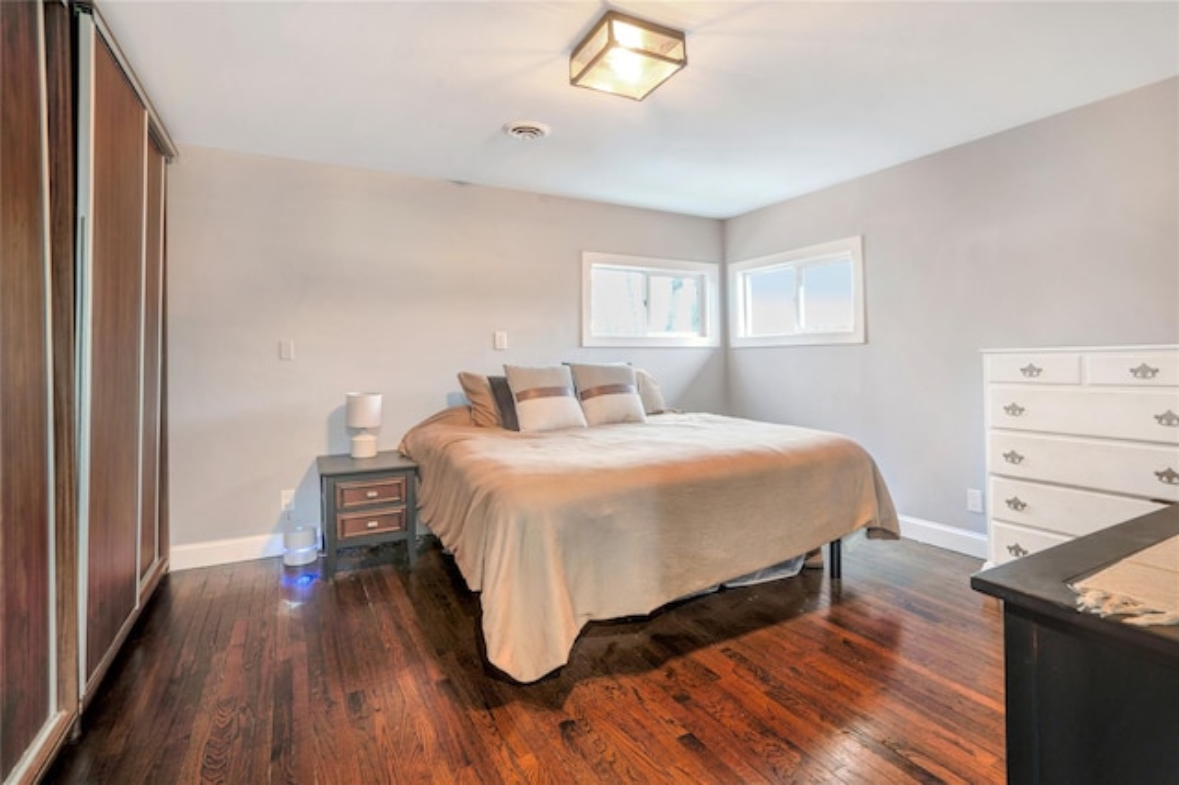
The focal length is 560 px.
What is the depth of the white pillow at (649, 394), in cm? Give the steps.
Edges: (641, 369), (656, 414)
Physical size ≈ 32.8 cm
Apparent size = √((656 - 641)² + (414 - 369)²) = 47 px
Depth = focal length · physical size / apparent size = 560 · 32.8 / 47 = 390.8 cm
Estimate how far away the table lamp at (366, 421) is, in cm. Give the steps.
Edges: (364, 392), (364, 458)
Physical size ≈ 37.1 cm
Apparent size = 458 - 392 = 66 px
Depth = focal length · physical size / apparent size = 560 · 37.1 / 66 = 314.8 cm
